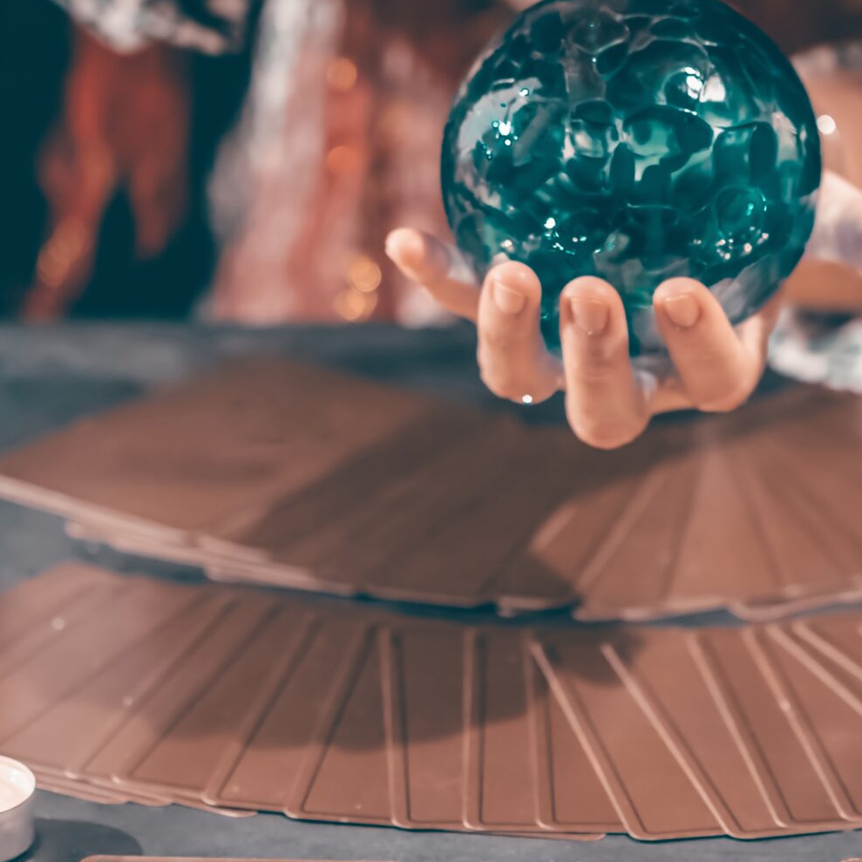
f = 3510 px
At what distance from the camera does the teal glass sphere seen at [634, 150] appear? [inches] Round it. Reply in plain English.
Along the camera's viewing axis, the teal glass sphere seen at [634, 150] is 35 inches out.

